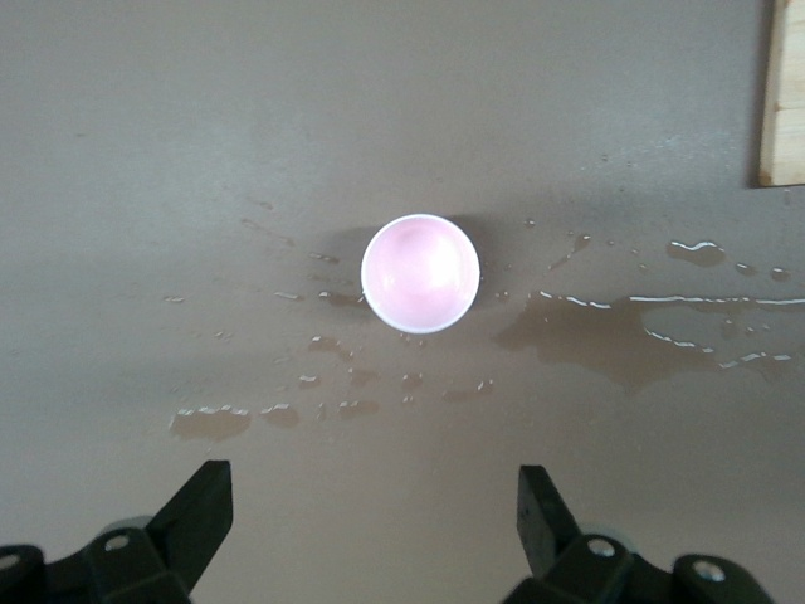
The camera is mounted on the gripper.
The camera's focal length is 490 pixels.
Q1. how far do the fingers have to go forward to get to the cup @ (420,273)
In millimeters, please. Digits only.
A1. 236

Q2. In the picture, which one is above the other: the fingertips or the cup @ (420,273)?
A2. the cup @ (420,273)

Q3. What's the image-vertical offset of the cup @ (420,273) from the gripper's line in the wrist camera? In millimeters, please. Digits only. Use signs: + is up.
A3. 69

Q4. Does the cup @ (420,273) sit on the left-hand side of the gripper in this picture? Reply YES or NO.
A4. NO

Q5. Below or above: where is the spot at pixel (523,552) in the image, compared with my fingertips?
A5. below

